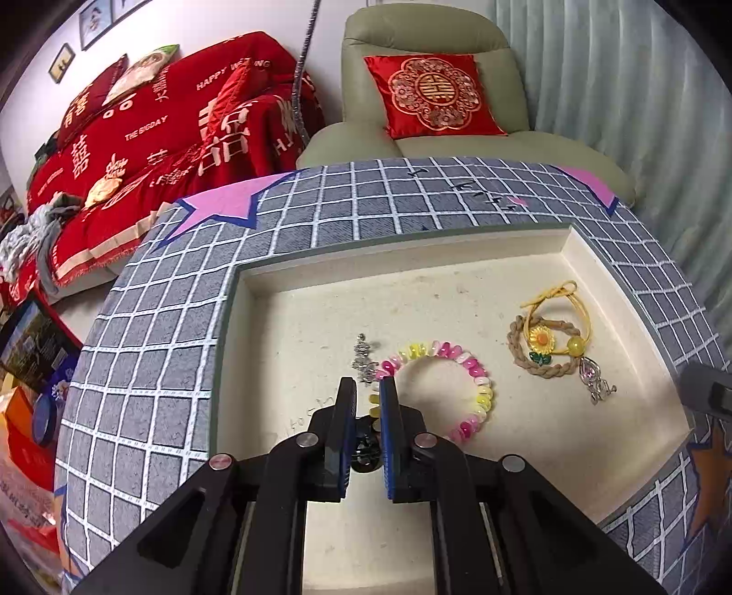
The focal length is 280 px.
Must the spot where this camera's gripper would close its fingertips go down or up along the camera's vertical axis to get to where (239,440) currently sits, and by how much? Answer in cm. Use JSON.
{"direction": "down", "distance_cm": 3.6}

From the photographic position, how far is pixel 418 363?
165 mm

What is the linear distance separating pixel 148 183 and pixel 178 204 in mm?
651

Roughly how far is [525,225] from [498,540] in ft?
0.734

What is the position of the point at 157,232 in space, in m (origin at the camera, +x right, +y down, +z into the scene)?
(-0.298, -0.114, 0.304)

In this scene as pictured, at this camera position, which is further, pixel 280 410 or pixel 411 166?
pixel 411 166

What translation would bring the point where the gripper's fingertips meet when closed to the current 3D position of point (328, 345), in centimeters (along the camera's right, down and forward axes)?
(-2.6, -1.4, 4.8)

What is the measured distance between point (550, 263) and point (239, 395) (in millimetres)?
266

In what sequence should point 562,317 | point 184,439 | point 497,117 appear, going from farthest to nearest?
point 497,117 > point 562,317 > point 184,439

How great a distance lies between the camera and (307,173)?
357 millimetres

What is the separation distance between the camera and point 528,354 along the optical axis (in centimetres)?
16.0

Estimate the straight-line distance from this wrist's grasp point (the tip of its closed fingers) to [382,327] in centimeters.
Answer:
6.0

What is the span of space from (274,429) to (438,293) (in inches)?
5.59

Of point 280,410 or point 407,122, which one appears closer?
point 280,410

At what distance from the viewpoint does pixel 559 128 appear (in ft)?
2.541

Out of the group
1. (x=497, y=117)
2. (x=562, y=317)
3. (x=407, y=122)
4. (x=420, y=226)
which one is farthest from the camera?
(x=497, y=117)

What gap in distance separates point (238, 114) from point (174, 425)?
0.763 m

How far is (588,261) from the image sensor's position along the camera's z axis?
18.9cm

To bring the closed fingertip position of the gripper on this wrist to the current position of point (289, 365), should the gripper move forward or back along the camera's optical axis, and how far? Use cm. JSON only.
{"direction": "forward", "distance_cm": 4.0}

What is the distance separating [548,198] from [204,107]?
1435mm

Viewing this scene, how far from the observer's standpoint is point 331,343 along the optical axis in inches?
7.03

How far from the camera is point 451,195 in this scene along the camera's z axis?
0.290 m

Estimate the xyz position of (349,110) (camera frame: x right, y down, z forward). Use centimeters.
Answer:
(-7.5, -76.2, 86.2)

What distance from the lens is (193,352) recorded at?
183 mm

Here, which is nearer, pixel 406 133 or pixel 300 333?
pixel 300 333

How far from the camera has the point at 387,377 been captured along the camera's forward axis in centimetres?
12.6

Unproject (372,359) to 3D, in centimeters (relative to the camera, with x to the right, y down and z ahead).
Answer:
(0.2, 2.8, 17.0)
